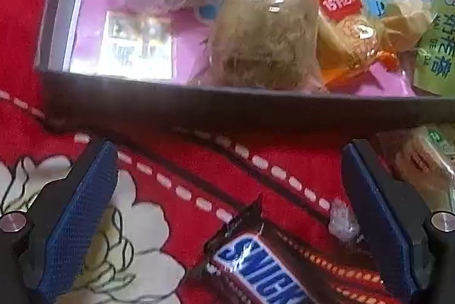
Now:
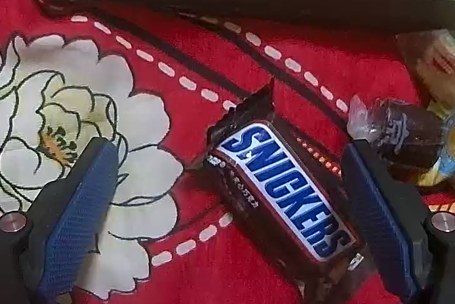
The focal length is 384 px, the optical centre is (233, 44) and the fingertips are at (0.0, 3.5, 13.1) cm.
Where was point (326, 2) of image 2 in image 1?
[310, 113]
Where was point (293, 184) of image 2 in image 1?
[280, 283]
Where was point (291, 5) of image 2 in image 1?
[277, 119]
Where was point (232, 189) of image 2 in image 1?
[227, 290]
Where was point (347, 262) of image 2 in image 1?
out of view
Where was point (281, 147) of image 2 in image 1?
[269, 254]
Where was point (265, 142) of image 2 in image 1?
[255, 251]
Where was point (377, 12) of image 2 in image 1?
[358, 115]
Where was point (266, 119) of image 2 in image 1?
[255, 230]
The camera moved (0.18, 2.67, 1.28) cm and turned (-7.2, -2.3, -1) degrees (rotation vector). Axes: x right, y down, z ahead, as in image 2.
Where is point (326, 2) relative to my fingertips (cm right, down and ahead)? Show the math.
Match in image 1: (310, 113)
Lens distortion: small
Corrected for the turn = (310, 113) rotated by (7.2, 2.3, 1) degrees = (324, 66)
Shift in y = 66 - 2 = 64 px
Pixels from centre = 66 - 44 = 22 px
Depth = (focal length * move down - pixels from centre * move ahead) / shift = (384 * 2.67 - 22 * 1.28) / 64 = (1025.28 - 28.16) / 64 = 997.12 / 64 = 15.6 cm
Right of the camera = (x - centre x) * depth / focal length = (326 - 233) * 15.6 / 384 = 3.8 cm
Down from the camera = (y - centre y) * depth / focal length = (2 - 44) * 15.6 / 384 = -1.7 cm
From the fingertips = (right, down, depth) - fingertips = (3.8, -1.7, 15.6) - (0.0, 3.5, 13.1) = (3.8, -5.2, 2.5) cm
Is that point where the fingertips would close? no
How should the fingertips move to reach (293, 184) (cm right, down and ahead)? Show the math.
Match in image 1: (280, 283)
Lens distortion: too large to triangulate
Depth by eye ≈ 11.3 cm
Right of the camera ≈ 1.9 cm
Down from the camera ≈ 4.4 cm
From the fingertips = (right, down, depth) - fingertips = (1.9, 4.4, 11.3) - (0.0, 3.5, 13.1) = (1.9, 0.9, -1.8) cm
Is that point where the fingertips would close? yes
